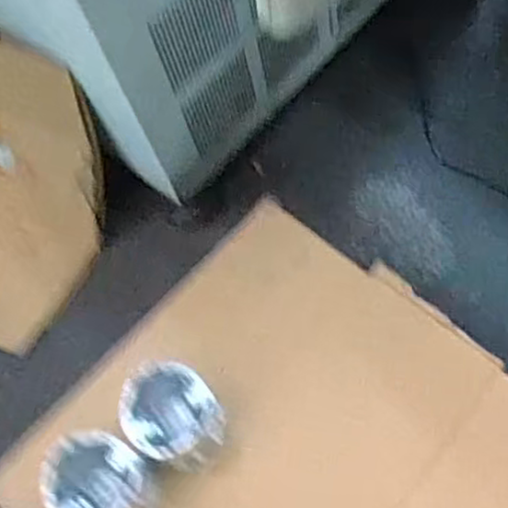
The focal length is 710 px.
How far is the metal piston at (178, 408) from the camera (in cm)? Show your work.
Edges: (117, 414), (225, 414)
Physical span ≈ 11.6 cm
Apparent span = 225 − 117 = 108 px
Depth = focal length × physical span ÷ apparent span = 710 × 11.6 ÷ 108 = 76.3 cm
